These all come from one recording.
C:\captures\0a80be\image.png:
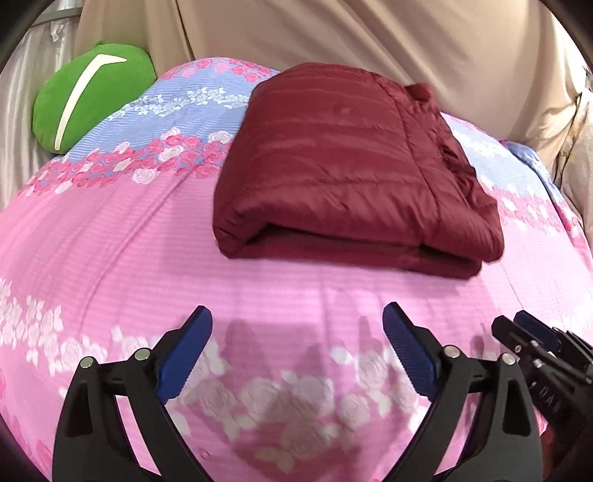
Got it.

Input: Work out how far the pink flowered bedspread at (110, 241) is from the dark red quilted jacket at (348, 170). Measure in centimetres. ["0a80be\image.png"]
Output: 21 cm
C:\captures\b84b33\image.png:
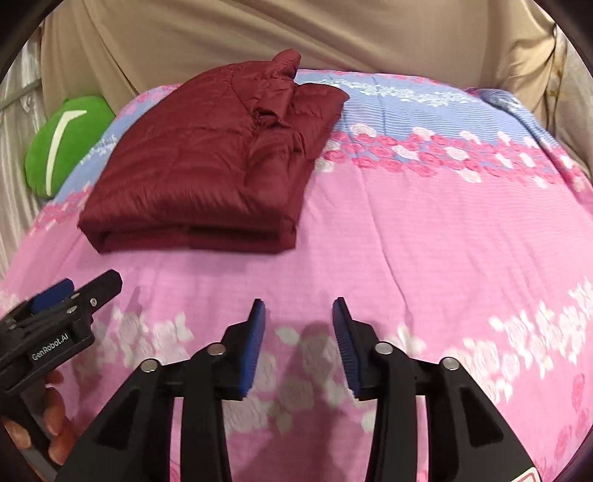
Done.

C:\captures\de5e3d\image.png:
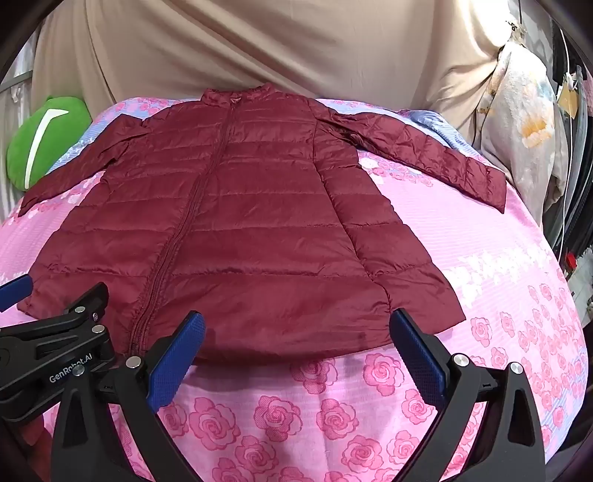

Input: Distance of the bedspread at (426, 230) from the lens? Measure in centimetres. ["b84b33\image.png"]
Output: 17 cm
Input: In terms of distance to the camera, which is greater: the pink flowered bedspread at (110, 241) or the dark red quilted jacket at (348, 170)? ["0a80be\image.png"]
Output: the pink flowered bedspread
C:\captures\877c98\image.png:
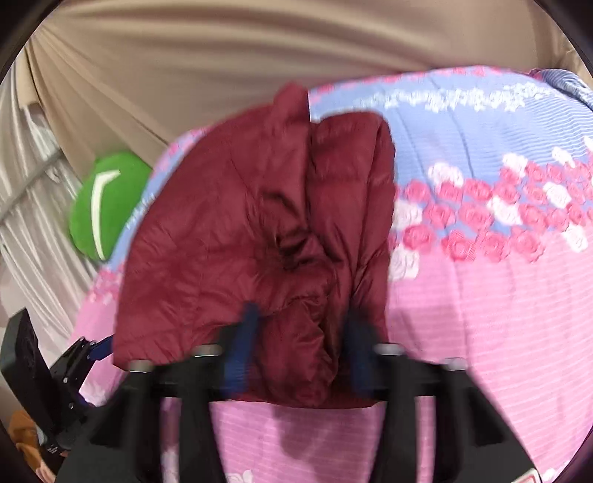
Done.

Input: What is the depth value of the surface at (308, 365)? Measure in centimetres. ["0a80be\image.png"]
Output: 12 cm
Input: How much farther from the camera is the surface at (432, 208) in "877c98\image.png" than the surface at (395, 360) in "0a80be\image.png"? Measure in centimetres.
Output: 5 cm
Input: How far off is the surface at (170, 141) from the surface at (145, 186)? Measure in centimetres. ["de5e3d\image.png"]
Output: 15 cm
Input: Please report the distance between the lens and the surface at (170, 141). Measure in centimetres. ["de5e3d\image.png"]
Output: 37 cm
